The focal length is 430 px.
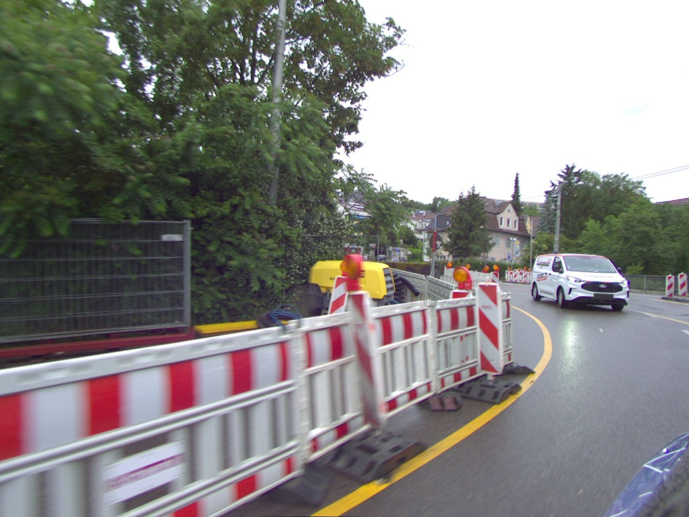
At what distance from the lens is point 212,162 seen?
24.6ft

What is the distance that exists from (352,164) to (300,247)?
9.24 ft

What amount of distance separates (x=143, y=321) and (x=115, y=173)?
2722 mm

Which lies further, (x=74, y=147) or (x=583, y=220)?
(x=583, y=220)

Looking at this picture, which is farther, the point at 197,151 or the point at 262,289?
the point at 262,289

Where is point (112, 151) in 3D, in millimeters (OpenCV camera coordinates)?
(-3776, -1670, 6678)

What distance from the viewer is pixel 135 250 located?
273 inches

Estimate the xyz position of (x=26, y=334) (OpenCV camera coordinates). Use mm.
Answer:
(-4996, 1149, 6382)

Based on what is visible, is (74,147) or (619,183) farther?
(619,183)

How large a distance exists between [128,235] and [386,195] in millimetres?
6497

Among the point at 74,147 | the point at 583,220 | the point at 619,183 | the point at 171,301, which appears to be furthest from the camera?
the point at 619,183

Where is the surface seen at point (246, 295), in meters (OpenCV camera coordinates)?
(-2.15, 0.78, 9.19)

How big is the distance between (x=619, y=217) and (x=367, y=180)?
64794 millimetres

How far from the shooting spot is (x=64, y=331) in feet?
21.7

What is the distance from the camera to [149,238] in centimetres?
720

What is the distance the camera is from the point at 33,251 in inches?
271

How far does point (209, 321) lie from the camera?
8.46 m

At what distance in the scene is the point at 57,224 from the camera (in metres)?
6.05

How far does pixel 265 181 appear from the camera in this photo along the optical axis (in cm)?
927

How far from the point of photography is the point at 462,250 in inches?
2375

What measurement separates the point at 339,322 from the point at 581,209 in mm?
70556

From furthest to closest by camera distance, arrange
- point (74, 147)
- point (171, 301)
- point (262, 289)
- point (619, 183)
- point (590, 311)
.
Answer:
point (619, 183) → point (590, 311) → point (262, 289) → point (171, 301) → point (74, 147)

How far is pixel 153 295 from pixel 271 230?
2.84 m
